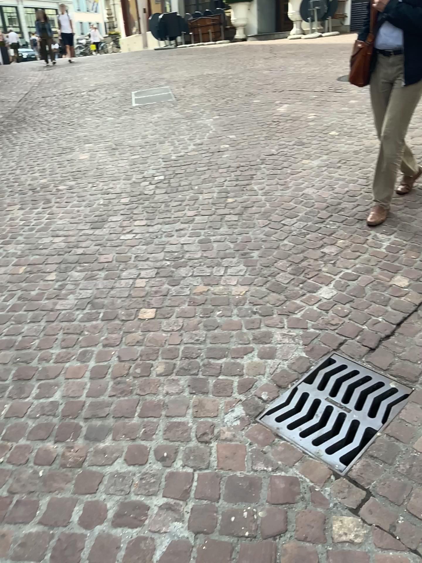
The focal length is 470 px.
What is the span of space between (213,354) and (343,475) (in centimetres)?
80

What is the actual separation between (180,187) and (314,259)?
1722 mm

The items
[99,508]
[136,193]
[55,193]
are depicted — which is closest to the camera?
[99,508]

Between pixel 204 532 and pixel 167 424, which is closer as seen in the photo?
pixel 204 532

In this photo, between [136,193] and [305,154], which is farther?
[305,154]

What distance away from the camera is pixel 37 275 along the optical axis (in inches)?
119

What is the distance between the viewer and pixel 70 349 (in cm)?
230

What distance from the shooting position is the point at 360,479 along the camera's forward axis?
1524mm

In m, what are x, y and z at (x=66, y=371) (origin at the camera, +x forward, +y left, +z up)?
(2.15, 0.66, -0.44)

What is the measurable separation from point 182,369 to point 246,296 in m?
0.63

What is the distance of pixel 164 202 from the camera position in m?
3.84

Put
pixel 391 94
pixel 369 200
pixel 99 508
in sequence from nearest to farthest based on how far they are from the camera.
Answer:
pixel 99 508 → pixel 391 94 → pixel 369 200

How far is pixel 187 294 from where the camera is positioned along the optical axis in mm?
2611

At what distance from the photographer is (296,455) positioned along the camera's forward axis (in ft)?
5.39

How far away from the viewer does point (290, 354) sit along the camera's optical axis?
6.98 feet

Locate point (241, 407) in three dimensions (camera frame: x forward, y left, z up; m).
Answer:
(1.87, -0.13, -0.53)

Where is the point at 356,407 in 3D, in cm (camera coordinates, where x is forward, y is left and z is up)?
(186, -58, -52)

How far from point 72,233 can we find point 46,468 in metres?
2.15

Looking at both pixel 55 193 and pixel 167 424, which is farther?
pixel 55 193

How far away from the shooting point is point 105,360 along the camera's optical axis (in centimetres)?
219

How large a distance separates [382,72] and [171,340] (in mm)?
2145

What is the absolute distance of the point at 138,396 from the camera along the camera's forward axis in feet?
6.45

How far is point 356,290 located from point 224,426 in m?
1.12
